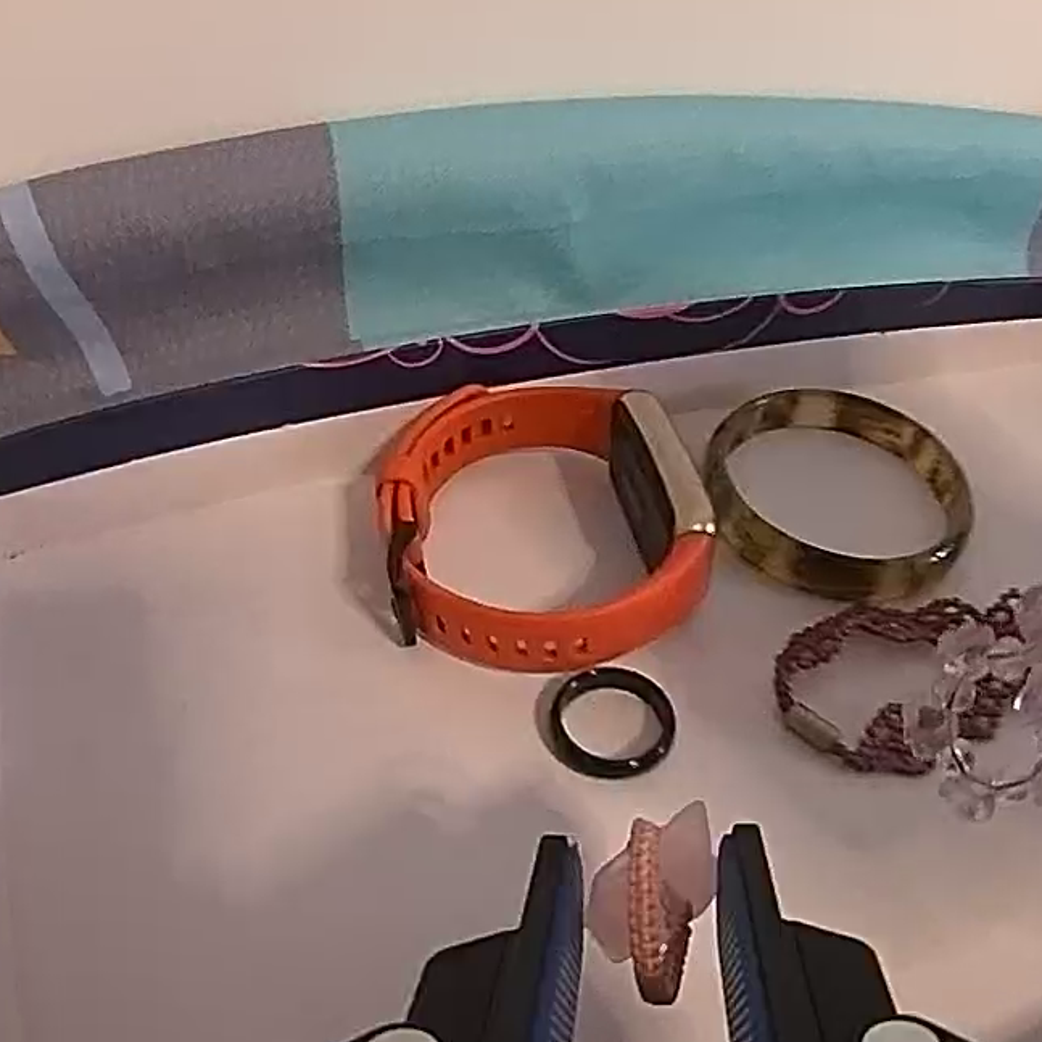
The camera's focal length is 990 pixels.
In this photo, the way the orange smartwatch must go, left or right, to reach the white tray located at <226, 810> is left.
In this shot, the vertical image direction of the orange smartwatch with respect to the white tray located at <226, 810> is up.
